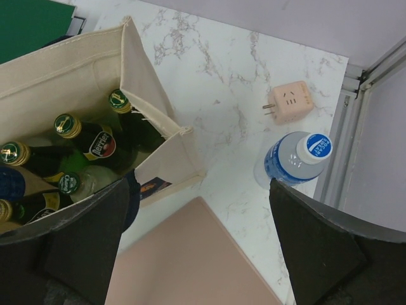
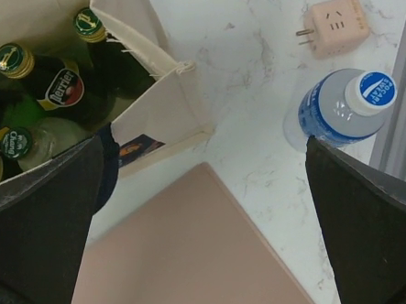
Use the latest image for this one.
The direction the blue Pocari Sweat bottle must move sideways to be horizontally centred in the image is left.
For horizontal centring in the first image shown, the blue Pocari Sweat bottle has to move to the left.
